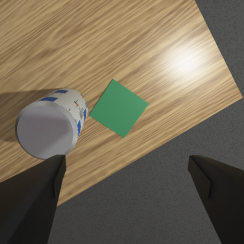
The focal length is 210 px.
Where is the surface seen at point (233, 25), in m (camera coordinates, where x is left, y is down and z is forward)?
(-0.159, -0.138, 0.314)

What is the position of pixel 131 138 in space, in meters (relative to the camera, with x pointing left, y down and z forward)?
(-0.015, 0.028, 0.350)

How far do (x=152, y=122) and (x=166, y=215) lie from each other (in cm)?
18.2

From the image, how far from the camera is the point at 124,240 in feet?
1.336

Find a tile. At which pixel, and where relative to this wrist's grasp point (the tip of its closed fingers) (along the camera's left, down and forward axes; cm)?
(118, 108), offset (0.8, -4.1, 22.5)

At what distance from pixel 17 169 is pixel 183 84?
12.18 inches

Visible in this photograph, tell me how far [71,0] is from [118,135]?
20.9 cm

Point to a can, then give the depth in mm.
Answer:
(52, 123), 209 mm

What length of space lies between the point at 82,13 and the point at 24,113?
17.6 cm

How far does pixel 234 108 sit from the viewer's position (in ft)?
1.142

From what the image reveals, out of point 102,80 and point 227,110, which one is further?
point 227,110

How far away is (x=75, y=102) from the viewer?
0.259m

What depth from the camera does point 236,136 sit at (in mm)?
361

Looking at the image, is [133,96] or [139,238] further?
[139,238]

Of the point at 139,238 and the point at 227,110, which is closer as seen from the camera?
the point at 227,110

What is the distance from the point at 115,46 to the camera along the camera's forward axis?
0.309m

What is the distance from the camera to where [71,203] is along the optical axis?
379mm

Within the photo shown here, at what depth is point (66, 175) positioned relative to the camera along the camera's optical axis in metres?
0.361

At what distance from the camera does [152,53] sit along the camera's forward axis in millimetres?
315
